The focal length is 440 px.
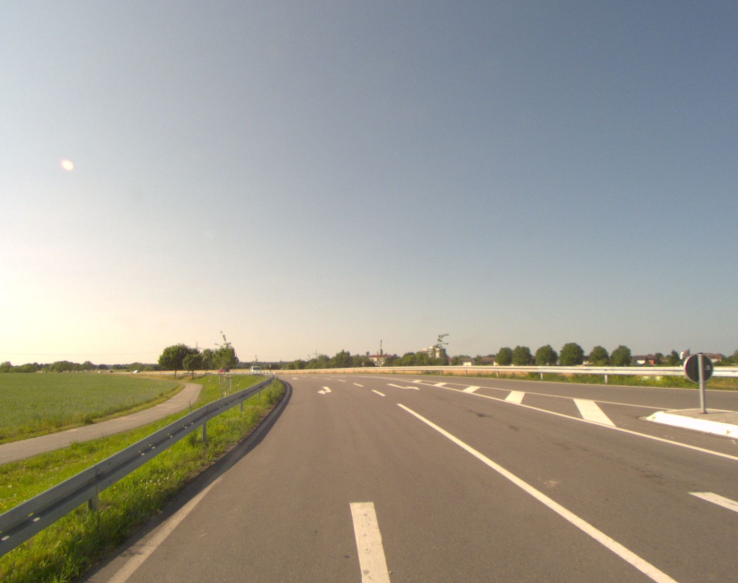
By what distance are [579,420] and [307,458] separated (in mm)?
6773

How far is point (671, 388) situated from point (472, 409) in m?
9.46

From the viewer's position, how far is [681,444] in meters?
7.47

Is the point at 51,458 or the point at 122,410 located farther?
the point at 122,410

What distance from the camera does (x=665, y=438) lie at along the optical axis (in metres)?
8.10

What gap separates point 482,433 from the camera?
30.0ft

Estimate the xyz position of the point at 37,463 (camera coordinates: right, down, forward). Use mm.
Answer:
(-8745, 4470, 10755)

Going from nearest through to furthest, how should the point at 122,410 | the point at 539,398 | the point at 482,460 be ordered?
the point at 482,460
the point at 539,398
the point at 122,410

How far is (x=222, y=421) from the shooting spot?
35.5 ft

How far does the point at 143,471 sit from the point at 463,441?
225 inches

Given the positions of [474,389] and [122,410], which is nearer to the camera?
[474,389]

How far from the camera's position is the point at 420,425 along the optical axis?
1022 cm

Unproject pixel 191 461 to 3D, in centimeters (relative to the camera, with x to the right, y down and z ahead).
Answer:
(-298, 282, 695)

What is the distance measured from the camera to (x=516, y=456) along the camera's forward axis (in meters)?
6.96

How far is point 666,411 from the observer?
11.4m

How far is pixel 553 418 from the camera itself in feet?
35.5

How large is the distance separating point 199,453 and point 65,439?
42.8 feet

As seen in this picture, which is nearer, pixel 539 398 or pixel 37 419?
pixel 539 398

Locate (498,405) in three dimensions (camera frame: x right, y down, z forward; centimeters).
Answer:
(405, 355, 1366)

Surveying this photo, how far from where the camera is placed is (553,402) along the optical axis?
1421 centimetres

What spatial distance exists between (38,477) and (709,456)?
13.6 m

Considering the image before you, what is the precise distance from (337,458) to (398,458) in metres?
1.03

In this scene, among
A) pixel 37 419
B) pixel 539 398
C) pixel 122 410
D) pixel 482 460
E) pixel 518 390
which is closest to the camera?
pixel 482 460
